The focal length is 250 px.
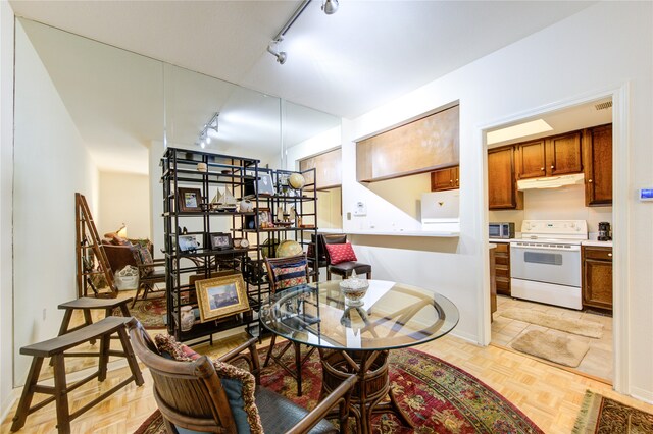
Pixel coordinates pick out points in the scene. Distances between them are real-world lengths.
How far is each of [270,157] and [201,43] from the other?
147cm

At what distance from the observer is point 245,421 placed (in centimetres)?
75

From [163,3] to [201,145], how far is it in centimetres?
139

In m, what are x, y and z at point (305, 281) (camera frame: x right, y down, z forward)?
(-0.22, 0.69, 2.72)

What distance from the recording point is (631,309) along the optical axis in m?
1.77

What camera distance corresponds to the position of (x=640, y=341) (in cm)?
175

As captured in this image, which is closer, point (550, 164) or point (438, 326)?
point (438, 326)

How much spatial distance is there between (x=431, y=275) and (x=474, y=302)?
0.52 metres

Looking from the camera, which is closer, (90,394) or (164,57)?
(90,394)

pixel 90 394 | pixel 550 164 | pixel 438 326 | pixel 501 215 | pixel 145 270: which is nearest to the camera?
pixel 438 326

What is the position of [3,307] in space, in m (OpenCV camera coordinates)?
(-2.15, 0.60, 1.70)

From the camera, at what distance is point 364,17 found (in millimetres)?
1951

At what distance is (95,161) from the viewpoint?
3391 mm

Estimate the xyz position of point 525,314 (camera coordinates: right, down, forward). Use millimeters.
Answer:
(2571, 1256, 3279)

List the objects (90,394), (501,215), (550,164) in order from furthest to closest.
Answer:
(501,215) → (550,164) → (90,394)

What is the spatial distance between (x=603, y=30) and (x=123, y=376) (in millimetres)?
4605

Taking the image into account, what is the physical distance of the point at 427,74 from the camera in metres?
2.76

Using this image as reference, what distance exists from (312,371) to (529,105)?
9.66 feet

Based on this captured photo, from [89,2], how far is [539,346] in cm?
471

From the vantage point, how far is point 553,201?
4.01m

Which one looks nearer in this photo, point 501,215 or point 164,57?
point 164,57

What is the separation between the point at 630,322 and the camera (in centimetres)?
178

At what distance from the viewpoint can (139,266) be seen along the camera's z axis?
3.12 m
